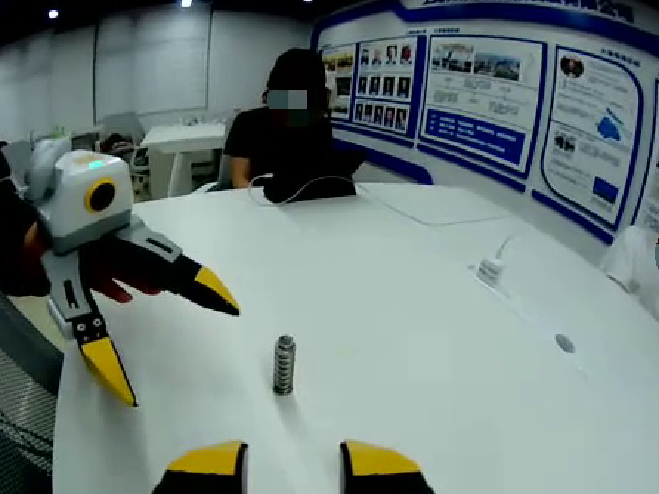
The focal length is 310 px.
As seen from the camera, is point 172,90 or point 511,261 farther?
point 172,90

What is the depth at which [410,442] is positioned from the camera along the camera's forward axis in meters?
0.202

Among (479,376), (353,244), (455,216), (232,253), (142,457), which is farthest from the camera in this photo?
(455,216)

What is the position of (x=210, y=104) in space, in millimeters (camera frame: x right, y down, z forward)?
(-1549, -2029, 3768)

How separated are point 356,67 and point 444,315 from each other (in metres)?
3.709

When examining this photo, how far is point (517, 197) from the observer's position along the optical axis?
1974 mm

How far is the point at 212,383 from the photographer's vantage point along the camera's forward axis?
230 millimetres

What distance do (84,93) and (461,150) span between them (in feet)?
14.452

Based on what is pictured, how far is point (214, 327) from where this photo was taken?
0.966 ft

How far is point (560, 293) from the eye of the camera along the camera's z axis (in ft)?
1.571

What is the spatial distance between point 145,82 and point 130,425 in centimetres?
441.9

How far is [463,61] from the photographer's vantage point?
2084 millimetres

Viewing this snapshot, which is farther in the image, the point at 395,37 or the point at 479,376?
the point at 395,37

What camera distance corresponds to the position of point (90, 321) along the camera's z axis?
0.514 feet

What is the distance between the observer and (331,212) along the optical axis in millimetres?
642

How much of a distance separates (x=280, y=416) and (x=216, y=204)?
51.1cm

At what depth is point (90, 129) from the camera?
9.995 feet

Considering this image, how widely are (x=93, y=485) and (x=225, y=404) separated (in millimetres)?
129

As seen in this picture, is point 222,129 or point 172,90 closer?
point 222,129

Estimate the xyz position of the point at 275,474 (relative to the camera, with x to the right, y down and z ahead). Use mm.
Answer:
(-33, 152, 167)

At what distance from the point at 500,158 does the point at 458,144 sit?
0.422 meters

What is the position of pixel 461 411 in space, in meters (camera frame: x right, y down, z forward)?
(0.123, 0.141, 0.233)

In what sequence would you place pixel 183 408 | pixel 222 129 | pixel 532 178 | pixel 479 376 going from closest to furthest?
pixel 183 408 < pixel 479 376 < pixel 532 178 < pixel 222 129
